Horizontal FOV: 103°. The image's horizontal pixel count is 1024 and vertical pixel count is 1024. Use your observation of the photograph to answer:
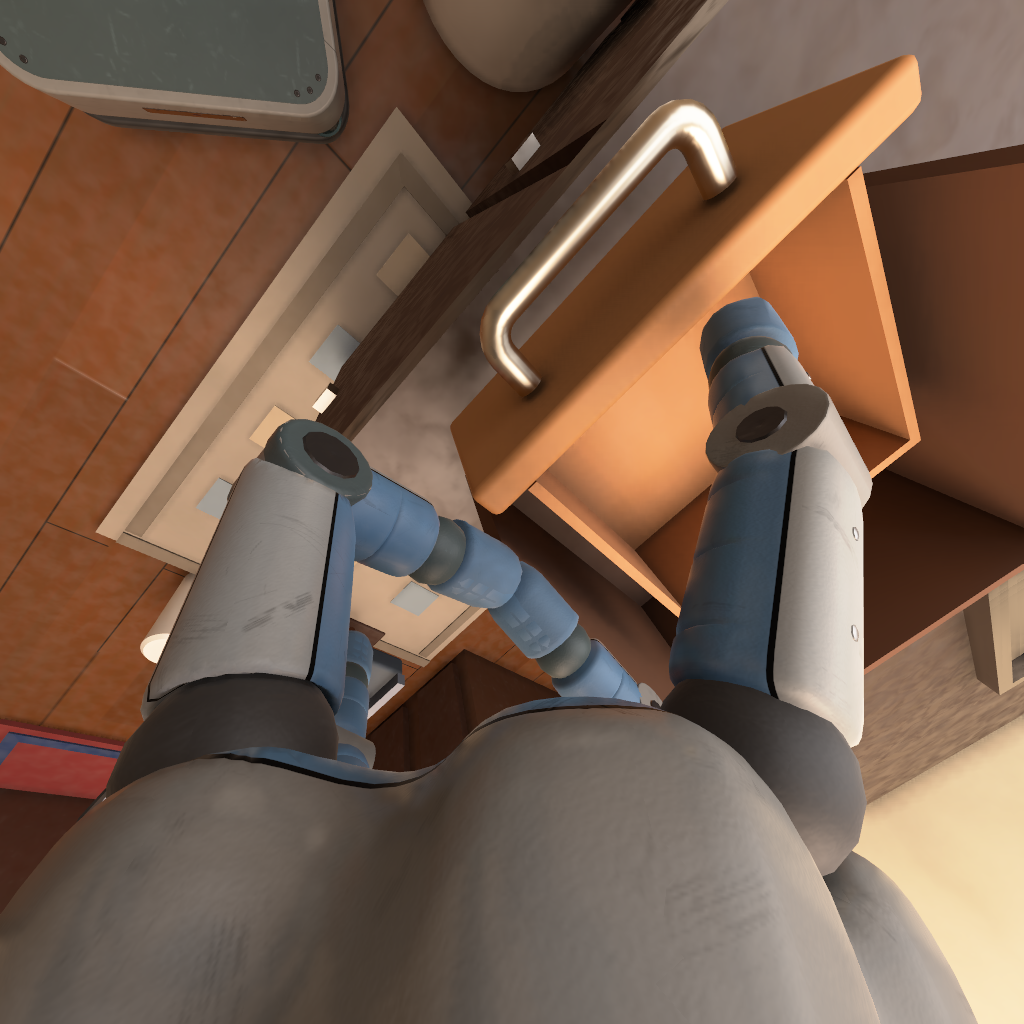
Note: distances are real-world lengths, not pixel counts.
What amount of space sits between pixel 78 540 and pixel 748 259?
64.57 inches

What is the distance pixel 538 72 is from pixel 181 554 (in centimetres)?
148.7

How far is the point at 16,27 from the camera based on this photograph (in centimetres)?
53.3

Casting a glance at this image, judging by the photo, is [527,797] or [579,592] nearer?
[527,797]

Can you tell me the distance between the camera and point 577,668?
12.5cm

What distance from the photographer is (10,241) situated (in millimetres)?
801

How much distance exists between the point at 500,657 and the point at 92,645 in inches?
56.45

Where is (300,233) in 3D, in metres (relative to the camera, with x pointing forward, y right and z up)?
(0.902, -0.475, 0.626)

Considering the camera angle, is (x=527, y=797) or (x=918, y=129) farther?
(x=918, y=129)

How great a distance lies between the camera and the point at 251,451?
1.095 metres

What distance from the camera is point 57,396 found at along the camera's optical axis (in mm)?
948

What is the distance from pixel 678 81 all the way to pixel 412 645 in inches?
66.53

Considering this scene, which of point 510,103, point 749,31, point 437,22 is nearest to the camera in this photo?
point 749,31

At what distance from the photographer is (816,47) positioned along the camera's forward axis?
202mm

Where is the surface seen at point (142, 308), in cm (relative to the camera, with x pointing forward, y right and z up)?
(90.3, -83.1, 45.7)

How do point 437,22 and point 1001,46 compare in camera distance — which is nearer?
point 1001,46

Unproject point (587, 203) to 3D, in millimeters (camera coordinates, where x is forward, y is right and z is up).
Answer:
(133, 25, 102)

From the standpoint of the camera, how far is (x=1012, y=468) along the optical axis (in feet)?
0.683

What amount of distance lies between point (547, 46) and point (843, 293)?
2.856ft

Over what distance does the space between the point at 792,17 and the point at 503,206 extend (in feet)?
1.073

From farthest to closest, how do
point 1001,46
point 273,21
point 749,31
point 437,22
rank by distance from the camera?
1. point 437,22
2. point 273,21
3. point 1001,46
4. point 749,31

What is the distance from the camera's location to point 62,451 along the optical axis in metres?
1.007

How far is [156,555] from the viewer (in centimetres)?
117.4
